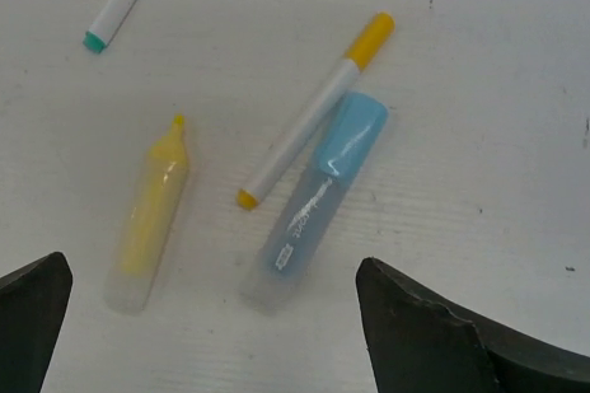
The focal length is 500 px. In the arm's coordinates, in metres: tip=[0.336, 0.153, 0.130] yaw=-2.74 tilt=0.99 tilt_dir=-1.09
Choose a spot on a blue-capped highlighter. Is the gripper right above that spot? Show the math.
Blue-capped highlighter: at (285, 257)
Where the gripper would land: (247, 268)
Offset right in the picture: about 0.020 m
Offset up in the picture: about 0.006 m
Picture right, in the arm's axes = (cos(yaw), sin(yaw)) = (cos(-2.74), sin(-2.74)) = (-0.920, -0.391)
Picture up, in the arm's axes = (-sin(yaw), cos(yaw)) = (0.391, -0.920)
Move = offset right * picture right + offset up * picture up = 0.020 * (-0.920, -0.391) + 0.006 * (0.391, -0.920) = (-0.016, -0.013) m
Target = tip + move = (0.336, 0.153) + (-0.016, -0.013) = (0.320, 0.140) m
Distance to move = sqrt((-0.016)^2 + (-0.013)^2) = 0.021 m
Lined up (within 0.02 m)? 0.021 >= 0.02, so no
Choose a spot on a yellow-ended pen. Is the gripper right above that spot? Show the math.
Yellow-ended pen: at (378, 29)
Where the gripper would land: (247, 268)
Offset right in the picture: about 0.067 m
Offset up in the picture: about 0.122 m
Picture right, in the arm's axes = (cos(yaw), sin(yaw)) = (cos(-2.74), sin(-2.74)) = (-0.920, -0.391)
Picture up, in the arm's axes = (-sin(yaw), cos(yaw)) = (0.391, -0.920)
Move = offset right * picture right + offset up * picture up = 0.067 * (-0.920, -0.391) + 0.122 * (0.391, -0.920) = (-0.014, -0.138) m
Target = tip + move = (0.336, 0.153) + (-0.014, -0.138) = (0.322, 0.015) m
Distance to move = sqrt((-0.014)^2 + (-0.138)^2) = 0.139 m
Lined up (within 0.02 m)? 0.139 >= 0.02, so no
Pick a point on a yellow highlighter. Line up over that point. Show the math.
Yellow highlighter: at (165, 168)
Where the gripper would land: (247, 268)
Offset right in the picture: about -0.042 m
Offset up in the picture: about 0.050 m
Picture right, in the arm's axes = (cos(yaw), sin(yaw)) = (cos(-2.74), sin(-2.74)) = (-0.920, -0.391)
Picture up, in the arm's axes = (-sin(yaw), cos(yaw)) = (0.391, -0.920)
Move = offset right * picture right + offset up * picture up = -0.042 * (-0.920, -0.391) + 0.050 * (0.391, -0.920) = (0.058, -0.030) m
Target = tip + move = (0.336, 0.153) + (0.058, -0.030) = (0.394, 0.123) m
Distance to move = sqrt(0.058^2 + (-0.030)^2) = 0.065 m
Already lined up (within 0.02 m)? 0.065 >= 0.02, so no
